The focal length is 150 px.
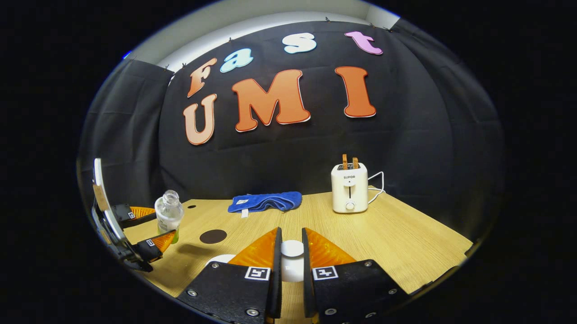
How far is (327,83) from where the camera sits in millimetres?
531

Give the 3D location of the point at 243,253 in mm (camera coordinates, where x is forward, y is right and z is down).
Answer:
(94, -38, 81)

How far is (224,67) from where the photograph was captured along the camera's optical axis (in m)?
0.64

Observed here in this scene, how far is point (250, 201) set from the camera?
2.102ft

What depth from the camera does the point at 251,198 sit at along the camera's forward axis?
0.67m

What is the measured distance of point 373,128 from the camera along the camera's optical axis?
0.52m

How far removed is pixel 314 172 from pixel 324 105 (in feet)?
1.13

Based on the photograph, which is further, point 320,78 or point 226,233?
point 320,78

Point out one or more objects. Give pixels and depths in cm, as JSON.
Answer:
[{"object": "white lid", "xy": [292, 249], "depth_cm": 10.8}, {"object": "coaster", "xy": [213, 236], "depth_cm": 35.8}]

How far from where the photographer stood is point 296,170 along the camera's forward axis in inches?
25.69

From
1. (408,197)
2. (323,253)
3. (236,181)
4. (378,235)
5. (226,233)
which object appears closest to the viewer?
(323,253)

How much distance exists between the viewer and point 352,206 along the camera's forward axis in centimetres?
39.4

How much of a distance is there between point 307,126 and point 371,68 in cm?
47.9

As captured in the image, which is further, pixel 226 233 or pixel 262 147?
pixel 262 147

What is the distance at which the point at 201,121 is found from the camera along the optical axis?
0.69 m

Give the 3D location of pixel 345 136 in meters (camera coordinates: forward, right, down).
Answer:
(0.570, 0.235, -0.143)

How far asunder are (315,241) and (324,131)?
0.55m

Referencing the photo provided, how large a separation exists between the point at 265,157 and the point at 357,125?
446mm
